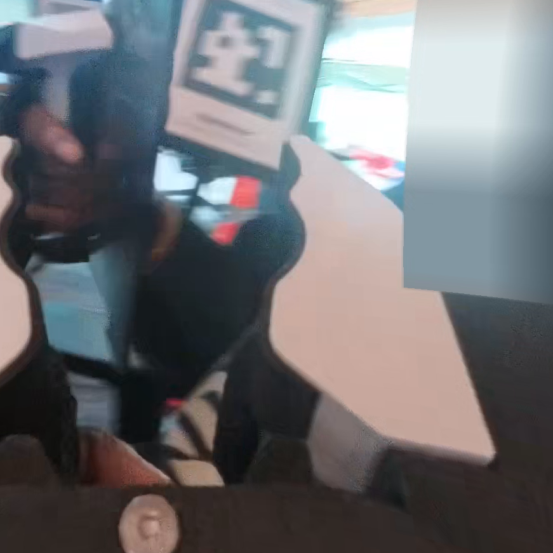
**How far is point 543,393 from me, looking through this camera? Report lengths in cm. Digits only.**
7.9

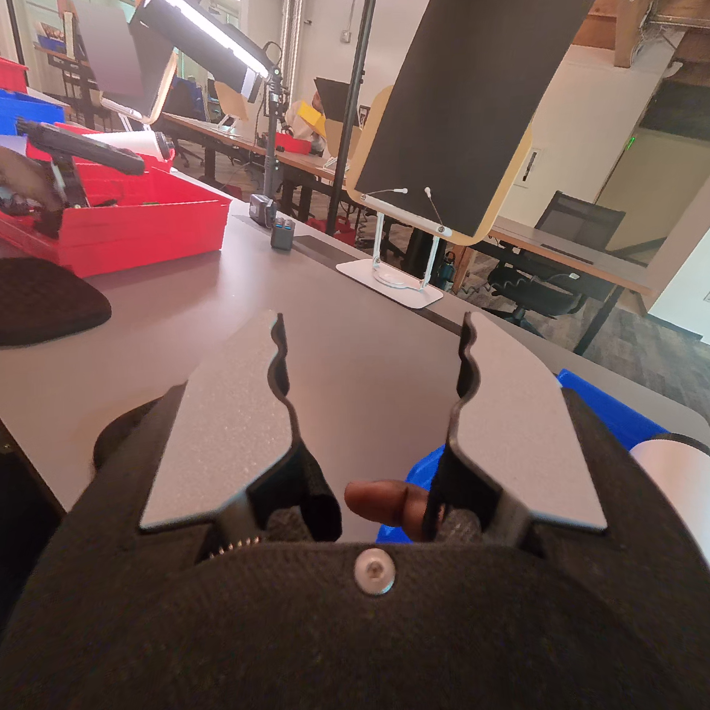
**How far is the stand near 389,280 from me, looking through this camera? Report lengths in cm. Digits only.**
76.4

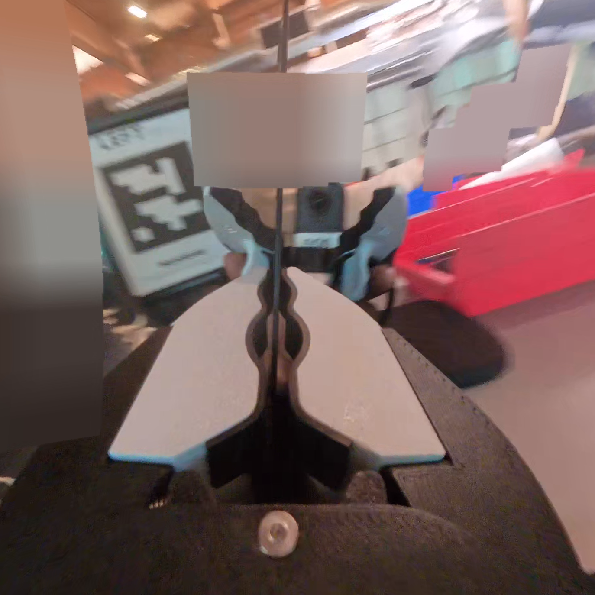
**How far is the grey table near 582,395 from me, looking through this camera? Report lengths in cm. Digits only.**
27.1

